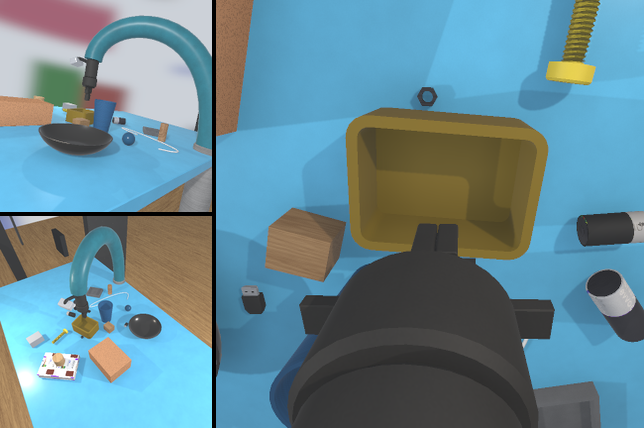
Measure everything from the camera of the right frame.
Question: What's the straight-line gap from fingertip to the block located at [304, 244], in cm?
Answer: 12.9 cm

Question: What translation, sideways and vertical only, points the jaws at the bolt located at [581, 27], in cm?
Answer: right by 8.8 cm, then up by 10.9 cm

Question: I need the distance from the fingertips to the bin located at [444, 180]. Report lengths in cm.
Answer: 9.3 cm

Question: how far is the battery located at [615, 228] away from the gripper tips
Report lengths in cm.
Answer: 15.6 cm

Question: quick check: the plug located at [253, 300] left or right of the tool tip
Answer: left

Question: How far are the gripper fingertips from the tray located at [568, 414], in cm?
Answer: 33.2 cm

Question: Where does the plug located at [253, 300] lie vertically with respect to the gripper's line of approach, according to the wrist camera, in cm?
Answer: down by 11.7 cm

